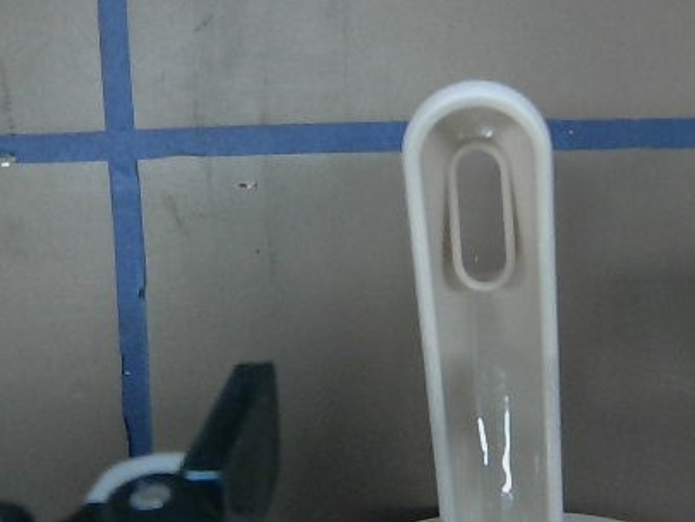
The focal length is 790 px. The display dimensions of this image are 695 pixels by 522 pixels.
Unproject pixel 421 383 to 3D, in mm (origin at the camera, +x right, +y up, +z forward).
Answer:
(24, -40, 264)

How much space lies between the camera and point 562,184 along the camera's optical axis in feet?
0.823

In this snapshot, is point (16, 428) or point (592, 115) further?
point (16, 428)

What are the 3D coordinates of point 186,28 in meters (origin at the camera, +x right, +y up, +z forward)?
(-0.054, 0.078, 0.267)

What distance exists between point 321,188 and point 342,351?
55mm

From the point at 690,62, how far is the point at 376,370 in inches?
5.62

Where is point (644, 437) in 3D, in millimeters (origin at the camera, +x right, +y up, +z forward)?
(96, -57, 254)

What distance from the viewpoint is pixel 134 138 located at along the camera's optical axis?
27.3 centimetres

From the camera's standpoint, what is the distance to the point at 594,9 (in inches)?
9.60

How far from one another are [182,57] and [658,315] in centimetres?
17.8

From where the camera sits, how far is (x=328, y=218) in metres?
0.265

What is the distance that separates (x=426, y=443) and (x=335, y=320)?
51mm

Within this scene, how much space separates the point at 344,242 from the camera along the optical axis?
0.869ft

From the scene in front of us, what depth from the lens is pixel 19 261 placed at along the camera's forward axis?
284 millimetres

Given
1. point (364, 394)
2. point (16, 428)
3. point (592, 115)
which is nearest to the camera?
point (592, 115)

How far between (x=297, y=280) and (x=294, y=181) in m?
0.033

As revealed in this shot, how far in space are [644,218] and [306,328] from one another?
117 mm

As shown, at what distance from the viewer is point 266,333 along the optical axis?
0.272 meters

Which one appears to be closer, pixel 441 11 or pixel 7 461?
pixel 441 11

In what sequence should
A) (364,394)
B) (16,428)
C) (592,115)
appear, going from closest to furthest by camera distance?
(592,115)
(364,394)
(16,428)

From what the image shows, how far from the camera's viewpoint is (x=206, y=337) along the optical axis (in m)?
0.275

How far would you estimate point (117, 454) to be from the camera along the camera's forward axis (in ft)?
0.931
